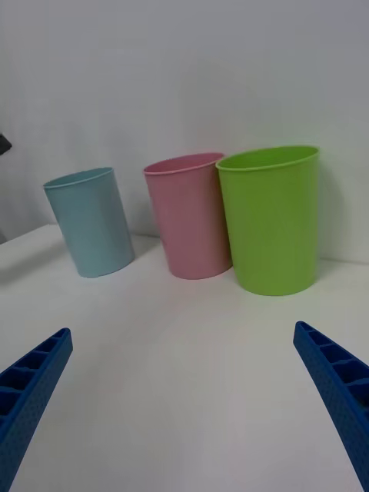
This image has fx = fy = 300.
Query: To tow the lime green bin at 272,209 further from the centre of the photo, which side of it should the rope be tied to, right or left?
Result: Right.
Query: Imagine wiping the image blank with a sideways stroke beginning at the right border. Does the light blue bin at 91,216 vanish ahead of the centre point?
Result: No.
